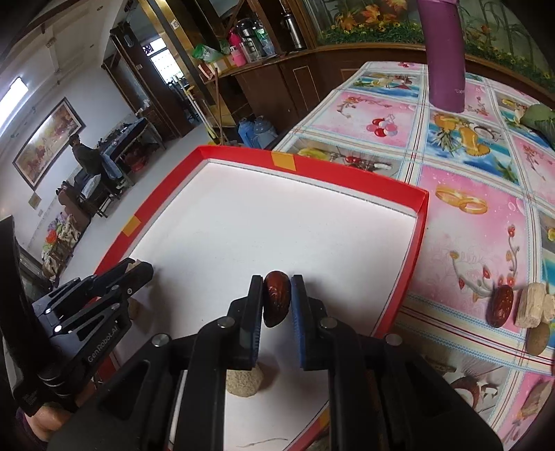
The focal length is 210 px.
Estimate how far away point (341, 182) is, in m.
0.162
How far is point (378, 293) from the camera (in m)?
0.118
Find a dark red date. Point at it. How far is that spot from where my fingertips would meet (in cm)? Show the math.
Where the fingertips would meet: at (276, 288), depth ≈ 12.9 cm
Dark red date: at (276, 298), depth ≈ 11.0 cm
Ahead = object depth − fingertip depth = 11.0 − 12.9 = -1.9 cm
Right of the fingertips ≈ 0.0 cm
Down from the fingertips ≈ 0.0 cm
Total distance = √(ahead² + right² + down²) = √((-1.9)² + 0.0² + 0.0²) = 1.9 cm
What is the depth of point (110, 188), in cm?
264.4
